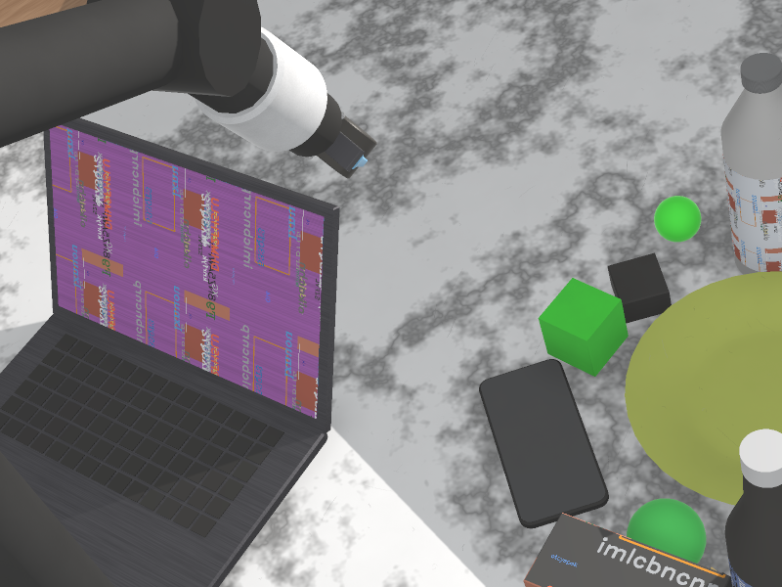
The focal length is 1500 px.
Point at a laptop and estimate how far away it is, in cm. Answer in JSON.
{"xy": [172, 355], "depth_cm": 132.5}
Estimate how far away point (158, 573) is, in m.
1.191
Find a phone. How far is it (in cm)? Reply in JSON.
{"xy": [543, 444], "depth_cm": 118.6}
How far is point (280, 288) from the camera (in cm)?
121.6
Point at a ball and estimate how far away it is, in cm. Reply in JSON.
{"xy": [677, 218], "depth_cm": 126.6}
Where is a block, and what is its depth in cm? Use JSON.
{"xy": [639, 287], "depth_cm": 123.9}
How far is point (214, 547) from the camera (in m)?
1.194
